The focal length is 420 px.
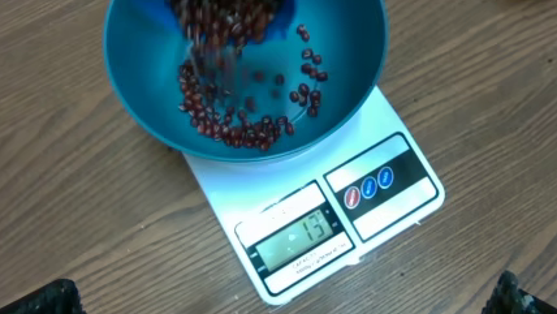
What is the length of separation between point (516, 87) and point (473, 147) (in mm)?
67

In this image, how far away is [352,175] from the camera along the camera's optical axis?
30.4 cm

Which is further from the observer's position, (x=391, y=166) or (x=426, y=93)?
(x=426, y=93)

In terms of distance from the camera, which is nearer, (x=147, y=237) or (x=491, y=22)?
(x=147, y=237)

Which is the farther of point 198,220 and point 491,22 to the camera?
point 491,22

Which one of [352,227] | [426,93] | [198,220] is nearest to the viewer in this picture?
[352,227]

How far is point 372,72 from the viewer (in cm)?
24.4

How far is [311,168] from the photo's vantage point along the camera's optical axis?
305mm

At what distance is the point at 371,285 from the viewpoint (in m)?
0.301

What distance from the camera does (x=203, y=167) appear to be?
309 mm

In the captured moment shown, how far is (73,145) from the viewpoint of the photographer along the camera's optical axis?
1.116 feet

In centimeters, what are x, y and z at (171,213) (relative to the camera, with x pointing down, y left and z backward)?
(4.2, 8.1, -32.1)

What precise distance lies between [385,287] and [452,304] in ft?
0.157

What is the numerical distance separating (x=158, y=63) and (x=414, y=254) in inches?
8.96

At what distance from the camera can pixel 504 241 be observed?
30.7 centimetres

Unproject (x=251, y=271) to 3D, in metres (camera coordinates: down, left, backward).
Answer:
(0.078, 0.018, -0.291)

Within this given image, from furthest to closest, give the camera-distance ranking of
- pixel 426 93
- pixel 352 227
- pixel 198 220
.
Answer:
pixel 426 93 > pixel 198 220 > pixel 352 227

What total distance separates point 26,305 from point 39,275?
27.2cm

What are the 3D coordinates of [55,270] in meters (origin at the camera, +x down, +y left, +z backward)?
(0.083, 0.163, -0.312)

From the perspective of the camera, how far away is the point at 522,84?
1.120ft

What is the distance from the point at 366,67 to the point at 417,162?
0.089 meters

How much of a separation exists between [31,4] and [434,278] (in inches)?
16.08

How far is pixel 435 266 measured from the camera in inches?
11.93
